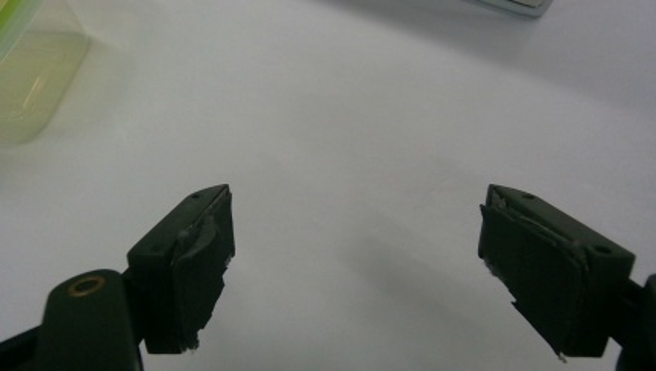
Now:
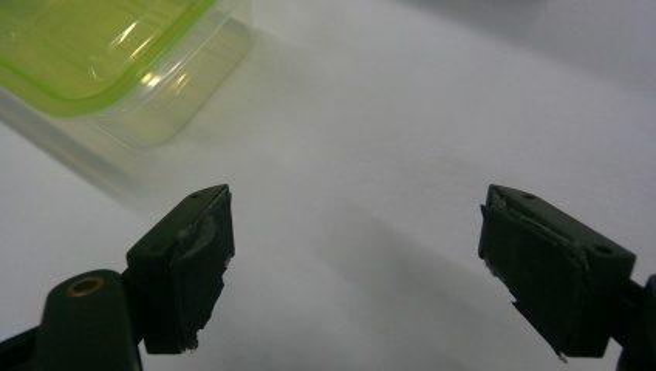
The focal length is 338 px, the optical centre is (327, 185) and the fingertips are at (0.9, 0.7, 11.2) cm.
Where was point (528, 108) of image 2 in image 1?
[526, 125]
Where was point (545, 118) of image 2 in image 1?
[543, 133]
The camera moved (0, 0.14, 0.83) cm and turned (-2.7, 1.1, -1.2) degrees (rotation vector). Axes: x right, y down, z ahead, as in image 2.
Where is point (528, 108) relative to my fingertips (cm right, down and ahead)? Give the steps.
Match in image 1: (526, 125)
Lens distortion: small, but the parallax is too slight for a reliable depth
Estimated depth ~ 15.8 cm
Right of the camera = (x - centre x) * depth / focal length = (528 - 327) * 15.8 / 338 = 9.4 cm
Down from the camera = (y - centre y) * depth / focal length = (108 - 185) * 15.8 / 338 = -3.6 cm
From the fingertips = (right, down, depth) - fingertips = (9.4, -3.6, 15.8) - (0.9, 0.7, 11.2) = (8.5, -4.3, 4.6) cm
Between the fingers? no
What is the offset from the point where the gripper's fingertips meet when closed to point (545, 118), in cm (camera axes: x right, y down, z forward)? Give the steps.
Match in image 1: (543, 133)
Lens distortion: small
Without the rotation = (543, 133) rotated by (2.7, -1.1, 1.2) degrees = (537, 122)
Parallax in x = 537 - 545 = -8 px, too small to triangulate
Estimated depth ~ 15.6 cm
Right of the camera = (x - centre x) * depth / focal length = (545 - 327) * 15.6 / 338 = 10.1 cm
Down from the camera = (y - centre y) * depth / focal length = (118 - 185) * 15.6 / 338 = -3.1 cm
From the fingertips = (right, down, depth) - fingertips = (10.1, -3.1, 15.6) - (0.9, 0.7, 11.2) = (9.2, -3.8, 4.4) cm
Between the fingers? no
